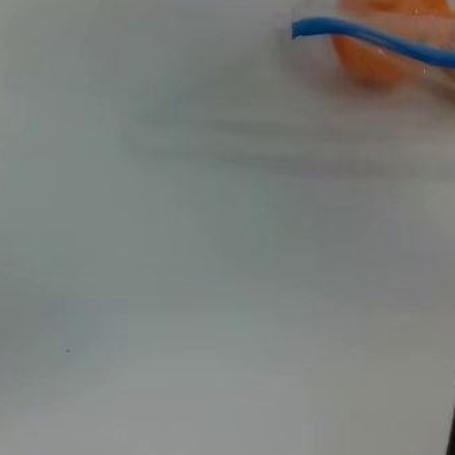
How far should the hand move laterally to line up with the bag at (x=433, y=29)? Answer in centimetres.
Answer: Something like 15.6 centimetres to the right.
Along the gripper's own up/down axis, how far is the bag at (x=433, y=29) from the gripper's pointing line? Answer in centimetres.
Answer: Shift 0.2 centimetres up to line up.
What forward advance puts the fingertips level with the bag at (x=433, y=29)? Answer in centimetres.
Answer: Looks like 34.1 centimetres.
